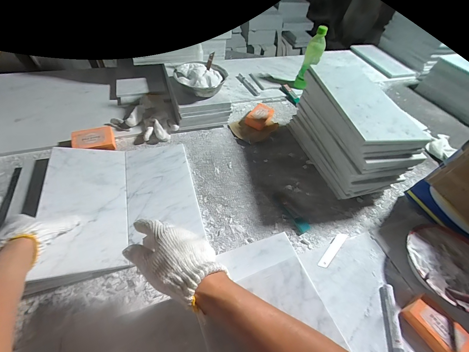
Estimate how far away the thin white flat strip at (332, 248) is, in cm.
48.0
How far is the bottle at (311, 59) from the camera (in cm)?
85.1
